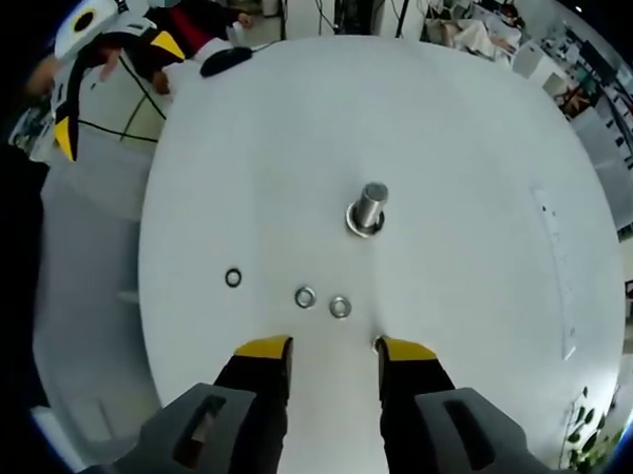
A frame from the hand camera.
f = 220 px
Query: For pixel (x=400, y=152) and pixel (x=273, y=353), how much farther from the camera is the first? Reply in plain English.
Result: Something like 152 mm.
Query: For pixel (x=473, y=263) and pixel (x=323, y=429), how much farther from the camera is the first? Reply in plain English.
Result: Something like 41 mm.
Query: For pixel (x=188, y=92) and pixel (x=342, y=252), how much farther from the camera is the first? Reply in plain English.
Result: Something like 100 mm.
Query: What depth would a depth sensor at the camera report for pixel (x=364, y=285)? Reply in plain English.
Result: The camera is 196 mm from pixel (x=364, y=285).
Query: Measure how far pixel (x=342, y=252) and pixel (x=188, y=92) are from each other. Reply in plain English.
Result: The distance is about 407 mm.
